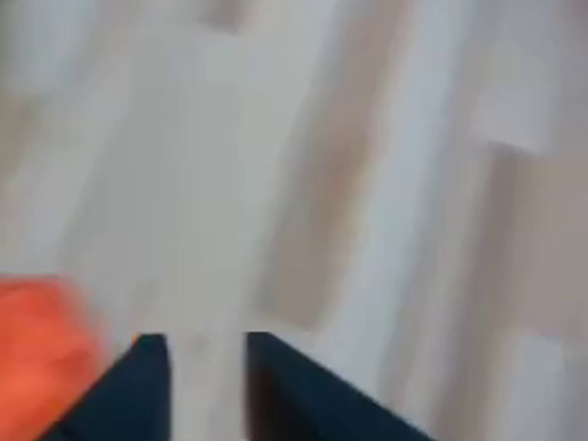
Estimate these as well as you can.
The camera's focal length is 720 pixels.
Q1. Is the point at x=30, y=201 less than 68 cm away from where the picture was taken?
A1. yes

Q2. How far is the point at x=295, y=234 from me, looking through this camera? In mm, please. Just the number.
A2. 377

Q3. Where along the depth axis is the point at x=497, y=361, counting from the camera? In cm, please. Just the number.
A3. 37.6

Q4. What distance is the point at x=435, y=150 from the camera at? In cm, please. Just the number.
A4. 41.5

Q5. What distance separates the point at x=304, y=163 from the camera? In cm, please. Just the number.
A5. 39.4

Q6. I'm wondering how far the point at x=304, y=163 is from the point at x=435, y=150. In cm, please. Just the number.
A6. 7.3

